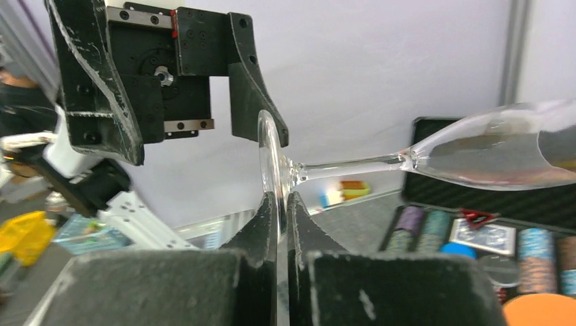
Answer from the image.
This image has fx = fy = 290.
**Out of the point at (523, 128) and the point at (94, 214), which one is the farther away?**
The farther one is the point at (94, 214).

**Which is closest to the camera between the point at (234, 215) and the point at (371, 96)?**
Closer: the point at (371, 96)

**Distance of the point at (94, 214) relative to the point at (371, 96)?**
I get 25 inches.

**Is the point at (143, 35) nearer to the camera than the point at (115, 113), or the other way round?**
I'd say the point at (115, 113).

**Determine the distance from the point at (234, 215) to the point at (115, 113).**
Straight line: 30 inches.

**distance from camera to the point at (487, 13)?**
Estimated at 25 inches.

